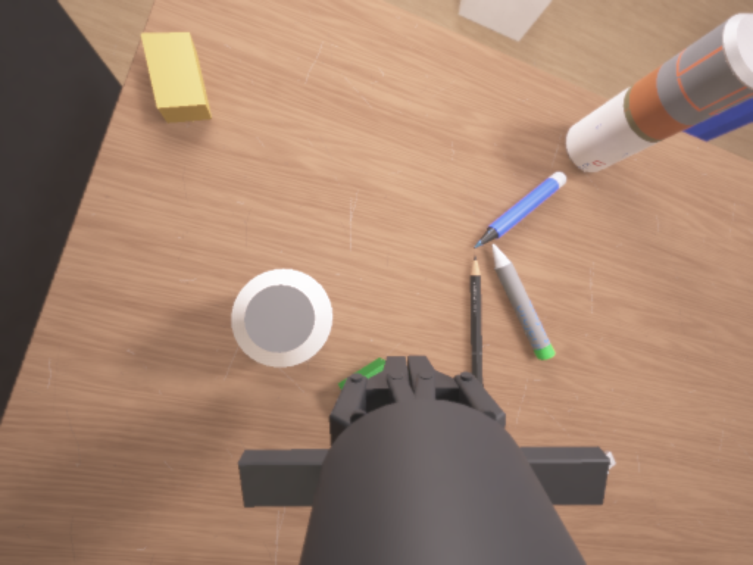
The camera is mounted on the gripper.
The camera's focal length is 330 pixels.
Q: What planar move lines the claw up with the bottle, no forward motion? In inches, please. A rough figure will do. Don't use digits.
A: Left by two inches; up by one inch.
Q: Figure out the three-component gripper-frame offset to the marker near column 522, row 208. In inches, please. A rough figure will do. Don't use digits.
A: Right by five inches; up by three inches; forward by seven inches.
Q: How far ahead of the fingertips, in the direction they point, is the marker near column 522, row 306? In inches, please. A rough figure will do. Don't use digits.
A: Six inches.
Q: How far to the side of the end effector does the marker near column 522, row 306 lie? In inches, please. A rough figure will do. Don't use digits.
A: Right by four inches.
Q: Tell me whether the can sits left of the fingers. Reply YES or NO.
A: NO.
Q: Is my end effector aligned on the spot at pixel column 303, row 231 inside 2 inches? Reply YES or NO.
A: NO.
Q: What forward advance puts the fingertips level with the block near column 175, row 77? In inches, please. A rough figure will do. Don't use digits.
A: Five inches.
